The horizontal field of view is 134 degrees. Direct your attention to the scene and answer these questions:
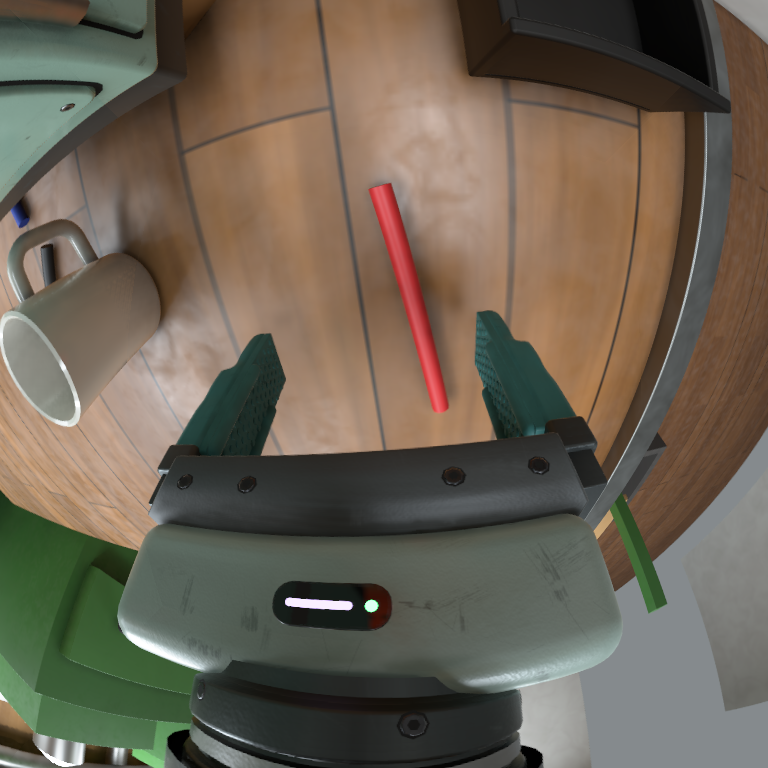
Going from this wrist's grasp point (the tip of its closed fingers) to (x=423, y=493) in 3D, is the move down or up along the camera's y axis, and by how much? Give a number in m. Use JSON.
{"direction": "down", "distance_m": 0.038}

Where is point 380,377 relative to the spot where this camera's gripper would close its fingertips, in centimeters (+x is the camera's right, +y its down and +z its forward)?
(0.2, 1.3, 6.9)

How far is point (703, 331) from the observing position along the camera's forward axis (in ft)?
3.420

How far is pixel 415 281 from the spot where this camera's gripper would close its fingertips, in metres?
0.047

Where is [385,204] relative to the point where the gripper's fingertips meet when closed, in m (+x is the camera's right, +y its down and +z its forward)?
(0.005, -0.070, -0.008)

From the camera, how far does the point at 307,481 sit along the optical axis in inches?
2.51

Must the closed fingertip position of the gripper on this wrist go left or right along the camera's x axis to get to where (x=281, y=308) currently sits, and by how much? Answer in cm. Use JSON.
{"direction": "left", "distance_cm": 5.8}

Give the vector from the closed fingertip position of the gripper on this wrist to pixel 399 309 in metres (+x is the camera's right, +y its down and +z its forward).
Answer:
(0.014, -0.027, 0.039)

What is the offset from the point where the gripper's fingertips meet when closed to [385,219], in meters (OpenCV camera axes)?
(0.005, -0.064, -0.003)

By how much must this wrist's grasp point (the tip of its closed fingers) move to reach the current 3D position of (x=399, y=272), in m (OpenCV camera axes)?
(0.013, -0.041, 0.014)

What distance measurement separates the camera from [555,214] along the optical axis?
0.152 meters

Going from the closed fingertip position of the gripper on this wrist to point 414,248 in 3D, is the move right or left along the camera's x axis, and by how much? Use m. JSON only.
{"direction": "right", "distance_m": 0.021}

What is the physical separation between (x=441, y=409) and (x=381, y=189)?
145mm

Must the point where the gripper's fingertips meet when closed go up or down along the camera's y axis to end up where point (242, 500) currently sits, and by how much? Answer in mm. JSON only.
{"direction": "down", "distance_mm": 42}

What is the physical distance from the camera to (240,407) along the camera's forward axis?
108 millimetres

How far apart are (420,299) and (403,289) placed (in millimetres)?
11

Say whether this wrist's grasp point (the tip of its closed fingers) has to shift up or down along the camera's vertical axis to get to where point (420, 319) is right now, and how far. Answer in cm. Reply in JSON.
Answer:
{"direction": "up", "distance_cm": 1.9}

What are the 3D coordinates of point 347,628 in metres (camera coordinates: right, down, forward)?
(-0.005, 0.036, 0.038)

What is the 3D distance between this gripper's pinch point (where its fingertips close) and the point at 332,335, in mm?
59
